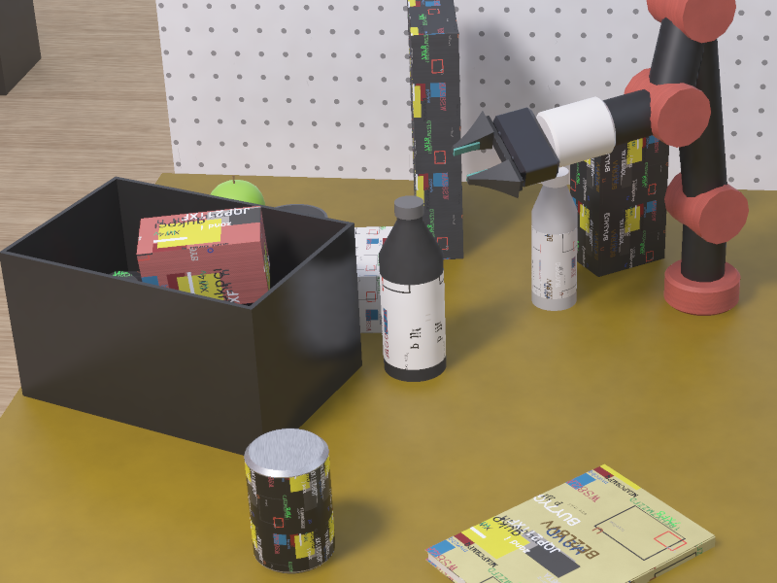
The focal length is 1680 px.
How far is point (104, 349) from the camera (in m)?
1.689
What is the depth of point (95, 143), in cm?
440.2
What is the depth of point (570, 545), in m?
1.494
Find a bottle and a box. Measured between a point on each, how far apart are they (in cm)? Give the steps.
Bottle: at (555, 246), depth ≈ 185.6 cm
Box: at (436, 119), depth ≈ 193.0 cm
Difference in the image plane ≈ 19.6 cm
Depth difference = 193.0 − 185.6 = 7.4 cm
Total distance = √(difference in the image plane² + depth difference²) = √(19.6² + 7.4²) = 21.0 cm
